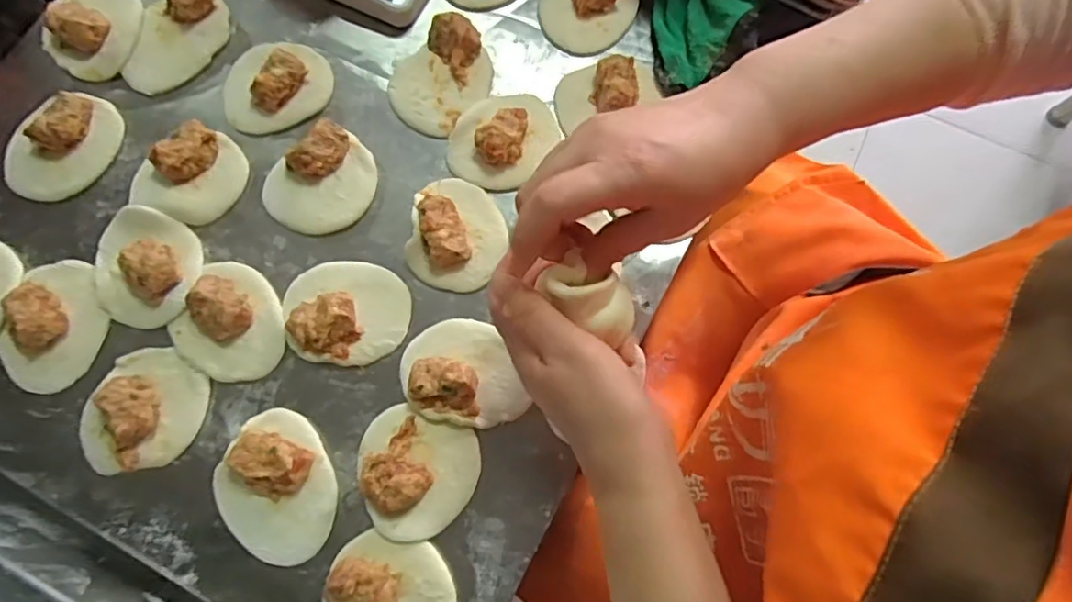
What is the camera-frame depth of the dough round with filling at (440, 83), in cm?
50.1
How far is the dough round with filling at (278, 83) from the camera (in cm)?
49.6
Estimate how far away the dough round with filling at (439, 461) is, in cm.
41.6
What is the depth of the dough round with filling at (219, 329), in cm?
44.5
